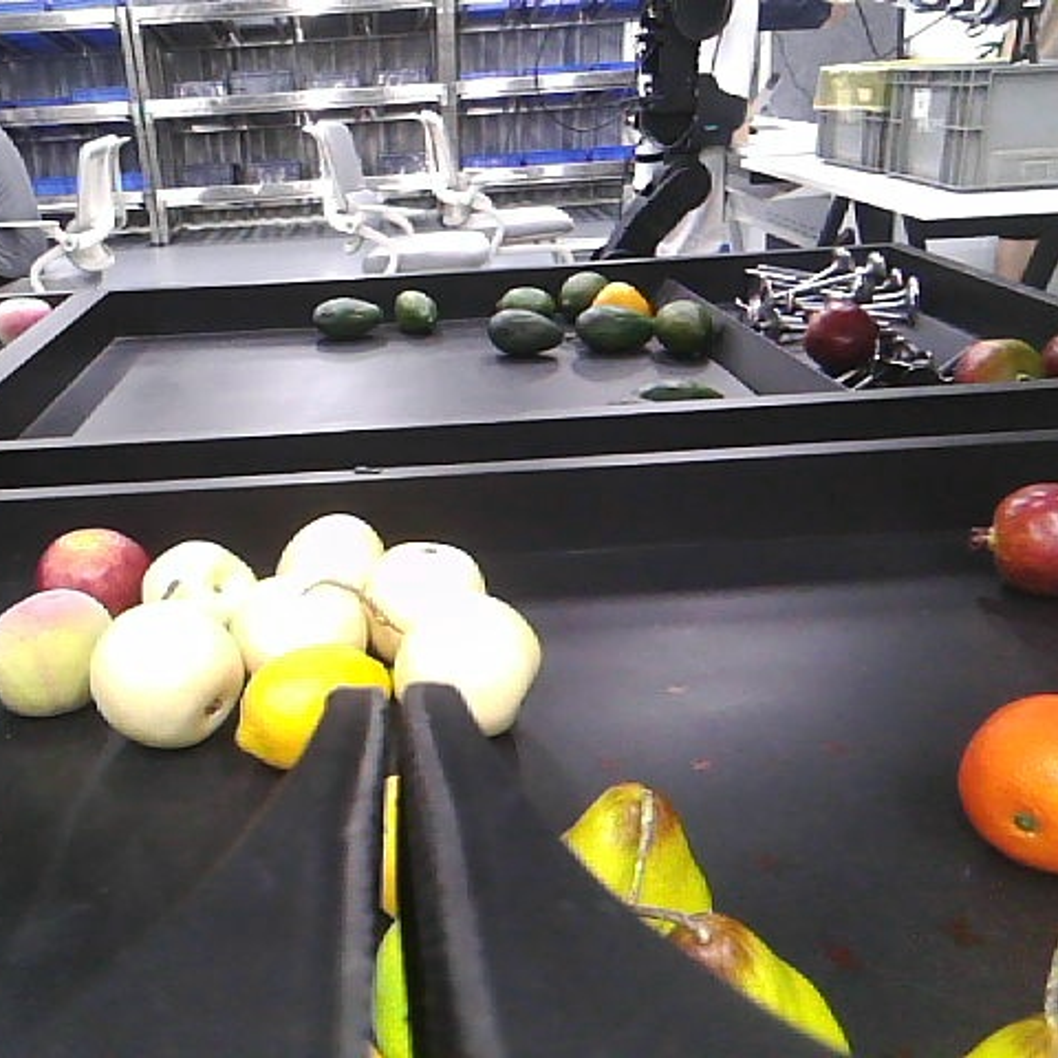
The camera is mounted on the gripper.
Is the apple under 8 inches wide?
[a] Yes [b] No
a

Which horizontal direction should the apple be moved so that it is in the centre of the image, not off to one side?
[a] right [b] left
a

